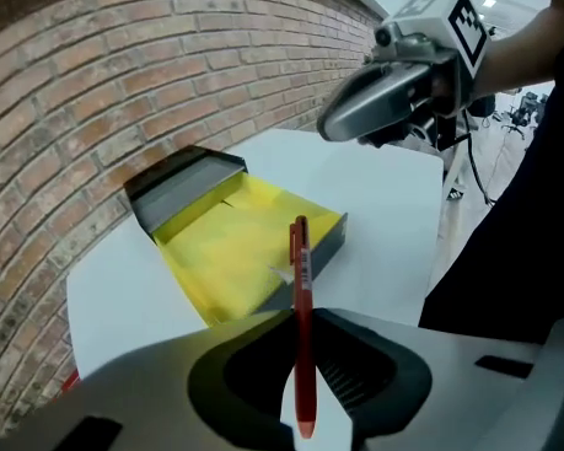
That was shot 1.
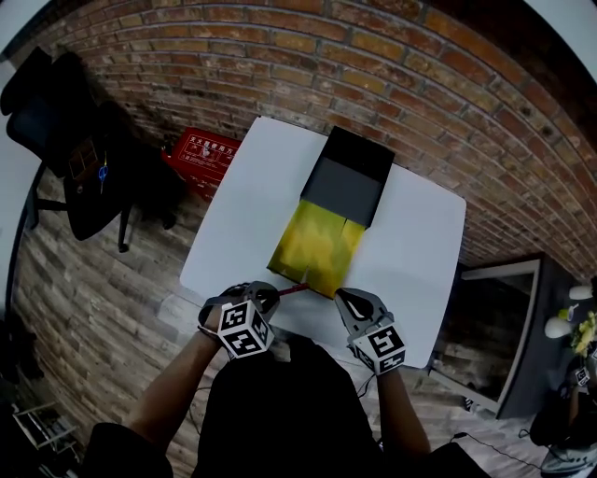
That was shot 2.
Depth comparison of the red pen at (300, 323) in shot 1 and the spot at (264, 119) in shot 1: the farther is the spot at (264, 119) in shot 1.
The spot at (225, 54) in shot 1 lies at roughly 424 mm from the camera.
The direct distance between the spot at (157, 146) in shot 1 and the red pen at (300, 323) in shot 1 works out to 519 mm.
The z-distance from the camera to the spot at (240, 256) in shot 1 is 263 mm.
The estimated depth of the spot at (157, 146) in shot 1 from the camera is 413 mm.
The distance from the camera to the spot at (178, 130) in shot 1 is 437 mm.
